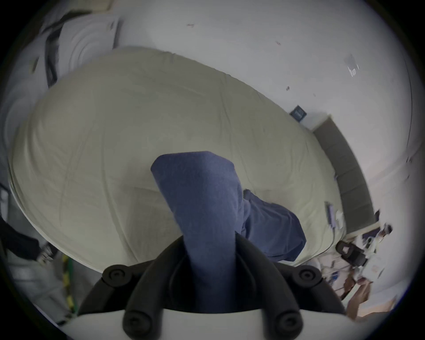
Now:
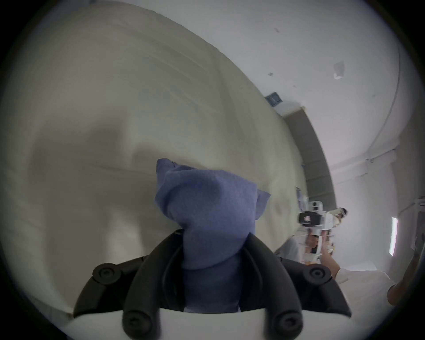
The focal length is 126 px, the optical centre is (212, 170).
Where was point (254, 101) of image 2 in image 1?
[259, 114]
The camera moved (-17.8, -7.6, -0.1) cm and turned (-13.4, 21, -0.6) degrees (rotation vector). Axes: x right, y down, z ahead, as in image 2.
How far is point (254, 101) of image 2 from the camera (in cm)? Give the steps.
In image 1: (259, 114)
Lens distortion: too large to triangulate
Depth ≈ 56.7 cm
